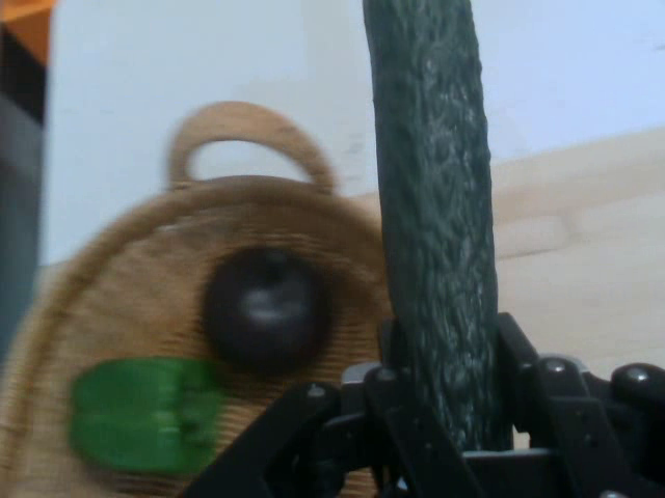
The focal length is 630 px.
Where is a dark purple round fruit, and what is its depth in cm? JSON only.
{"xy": [265, 309], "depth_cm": 34.8}
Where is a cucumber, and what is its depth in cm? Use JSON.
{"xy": [437, 208], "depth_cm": 15.8}
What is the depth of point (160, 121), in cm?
49.7
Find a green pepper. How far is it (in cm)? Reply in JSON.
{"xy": [144, 414], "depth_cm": 34.4}
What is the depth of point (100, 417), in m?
0.349
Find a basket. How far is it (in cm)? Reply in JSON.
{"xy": [126, 301], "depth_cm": 38.3}
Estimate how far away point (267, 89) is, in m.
0.488
